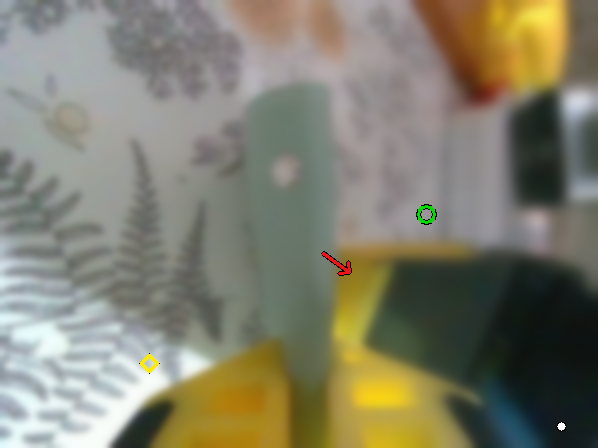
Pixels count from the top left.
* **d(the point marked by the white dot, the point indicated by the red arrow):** 6.8 centimetres
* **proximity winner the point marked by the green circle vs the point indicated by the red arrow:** the point indicated by the red arrow
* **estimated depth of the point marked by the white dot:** 9.3 centimetres
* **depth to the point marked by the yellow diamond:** 10.7 centimetres
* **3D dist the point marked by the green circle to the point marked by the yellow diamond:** 20.5 centimetres
